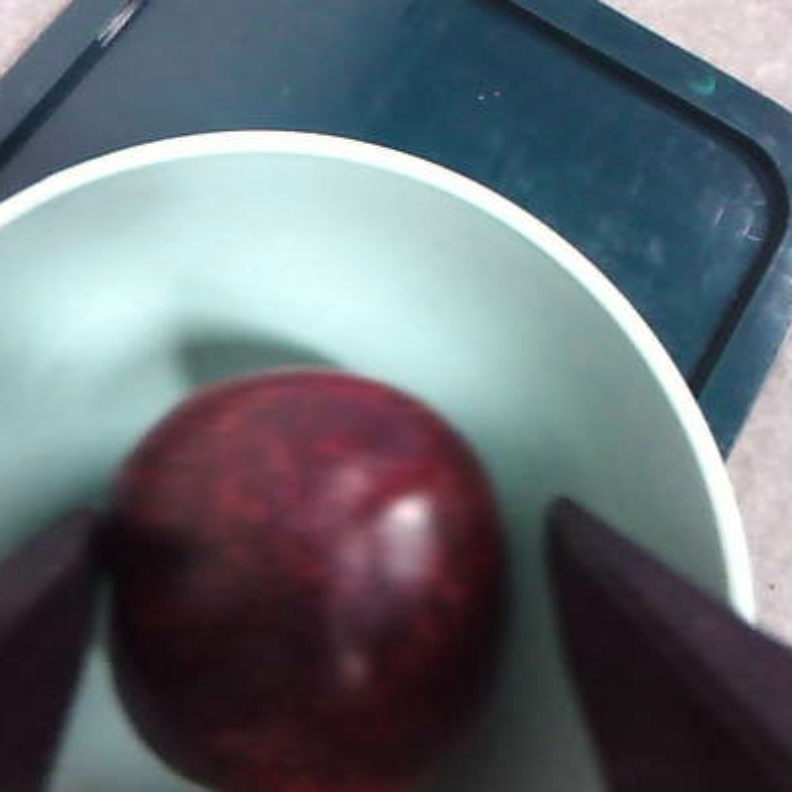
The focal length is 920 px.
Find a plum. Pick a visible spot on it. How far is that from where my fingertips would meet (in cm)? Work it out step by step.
Where the fingertips would meet: pixel (333, 528), depth ≈ 12.3 cm
Plum: pixel (308, 580), depth ≈ 10.5 cm
Forward = object depth - fingertip depth = 10.5 - 12.3 = -1.8 cm
Right of the fingertips ≈ -0.3 cm
Down from the fingertips ≈ 0.2 cm
Total distance = sqrt(forward^2 + right^2 + down^2) = sqrt((-1.8)^2 + (-0.3)^2 + 0.2^2) = 1.8 cm
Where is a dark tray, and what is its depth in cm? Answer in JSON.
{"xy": [475, 67], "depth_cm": 20.4}
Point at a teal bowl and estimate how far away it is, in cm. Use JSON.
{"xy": [71, 326], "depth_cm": 14.7}
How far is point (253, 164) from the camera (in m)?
0.14
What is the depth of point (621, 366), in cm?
12.7
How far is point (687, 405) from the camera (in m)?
0.12
